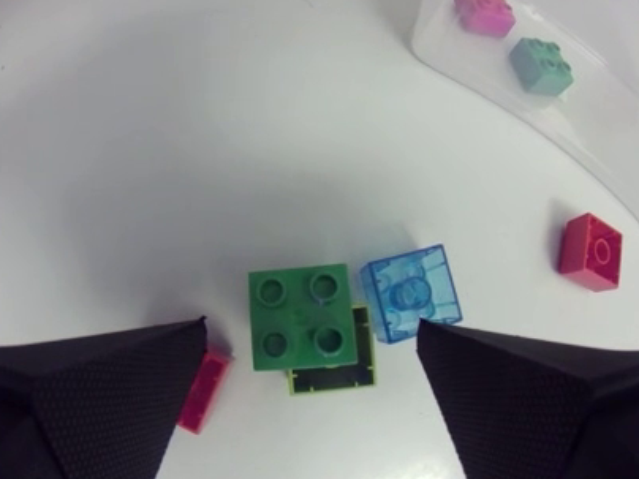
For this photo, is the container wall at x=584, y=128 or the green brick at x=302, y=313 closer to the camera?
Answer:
The green brick.
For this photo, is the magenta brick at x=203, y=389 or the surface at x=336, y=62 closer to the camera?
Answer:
The magenta brick at x=203, y=389.
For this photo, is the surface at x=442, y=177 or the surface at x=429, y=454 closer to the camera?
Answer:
The surface at x=429, y=454.
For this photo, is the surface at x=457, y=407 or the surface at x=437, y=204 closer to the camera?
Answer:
The surface at x=457, y=407.
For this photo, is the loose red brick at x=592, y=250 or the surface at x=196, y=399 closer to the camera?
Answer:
The surface at x=196, y=399.
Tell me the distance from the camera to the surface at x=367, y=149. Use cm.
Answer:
16.7 centimeters.
